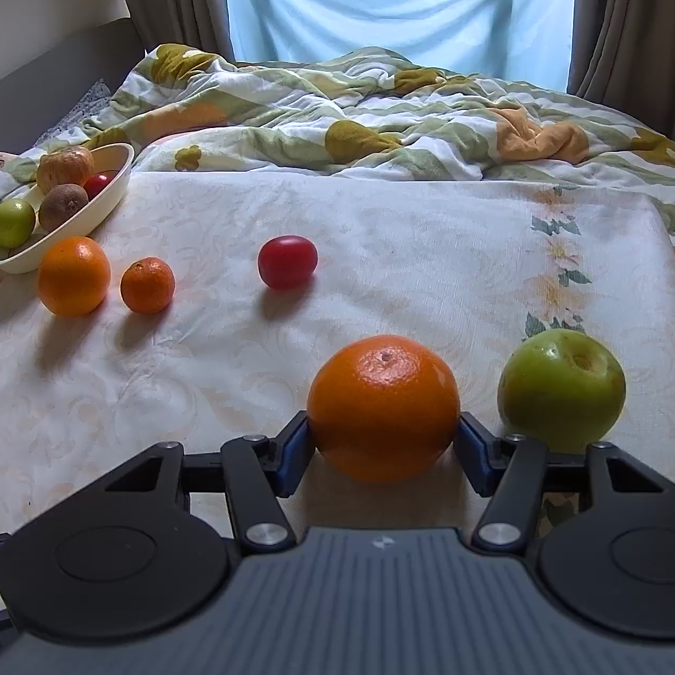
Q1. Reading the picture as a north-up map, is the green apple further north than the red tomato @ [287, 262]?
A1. No

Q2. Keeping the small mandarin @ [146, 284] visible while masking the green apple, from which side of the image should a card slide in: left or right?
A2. Right

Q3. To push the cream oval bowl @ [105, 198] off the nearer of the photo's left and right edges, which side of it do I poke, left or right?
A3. Right

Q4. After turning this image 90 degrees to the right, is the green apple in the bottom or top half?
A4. Bottom

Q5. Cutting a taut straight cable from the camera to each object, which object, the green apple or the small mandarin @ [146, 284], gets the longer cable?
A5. The small mandarin

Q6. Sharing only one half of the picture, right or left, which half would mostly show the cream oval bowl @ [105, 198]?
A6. Left

